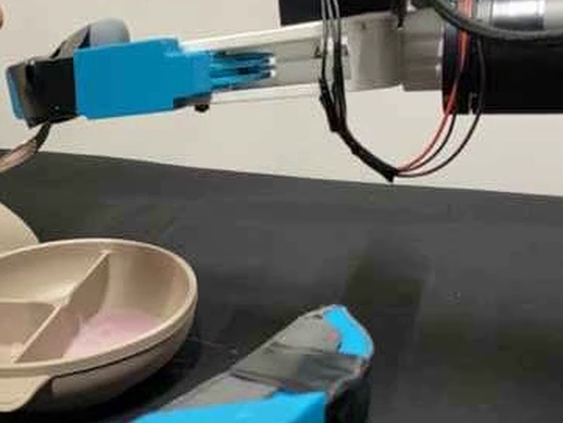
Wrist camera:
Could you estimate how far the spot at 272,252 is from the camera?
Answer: 562 millimeters
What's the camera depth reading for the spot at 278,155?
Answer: 749 millimeters
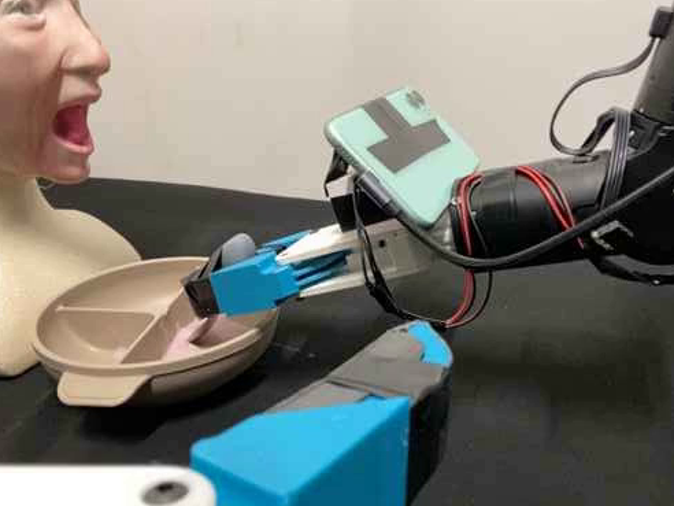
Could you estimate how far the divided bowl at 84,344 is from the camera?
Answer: 431 millimeters
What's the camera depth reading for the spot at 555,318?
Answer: 476 millimeters
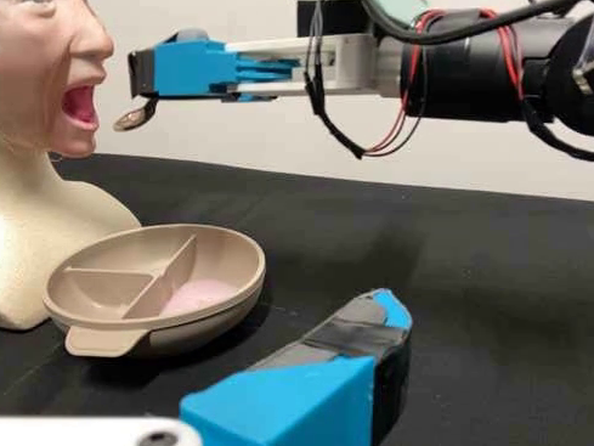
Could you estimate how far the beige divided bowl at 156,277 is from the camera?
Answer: 407 millimeters
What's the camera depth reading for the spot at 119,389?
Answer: 364 millimeters
